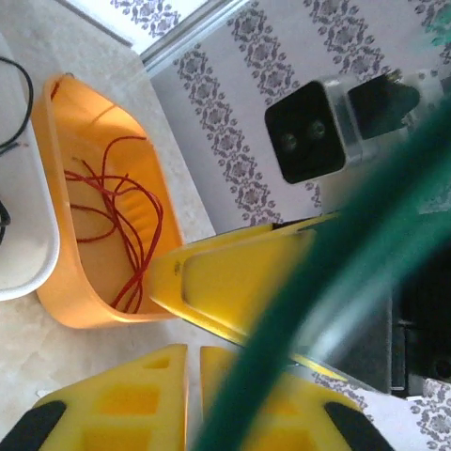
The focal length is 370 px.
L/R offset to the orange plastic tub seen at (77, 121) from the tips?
12.9 cm to the left or so.

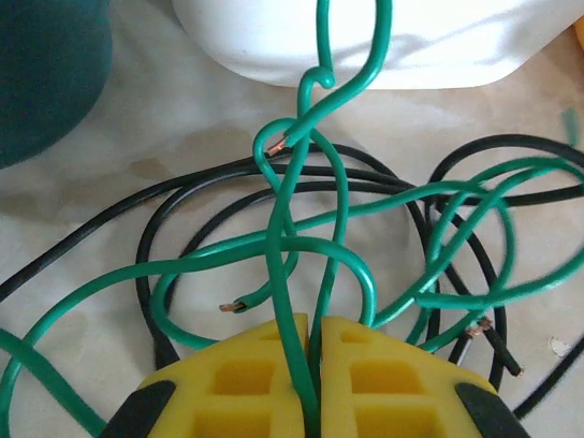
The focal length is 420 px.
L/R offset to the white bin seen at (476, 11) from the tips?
4.2 cm to the right or so.

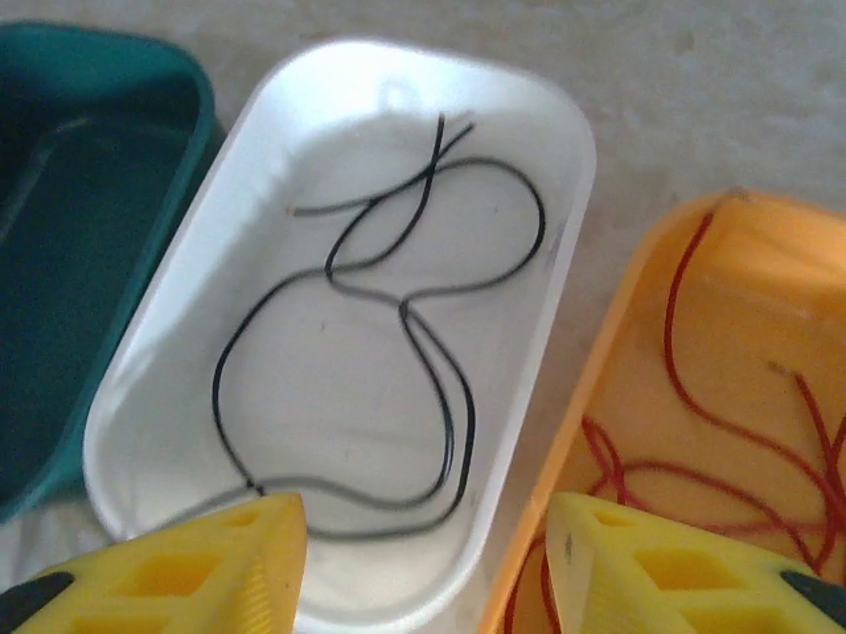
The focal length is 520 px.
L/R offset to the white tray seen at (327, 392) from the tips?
4.9 cm to the left or so.

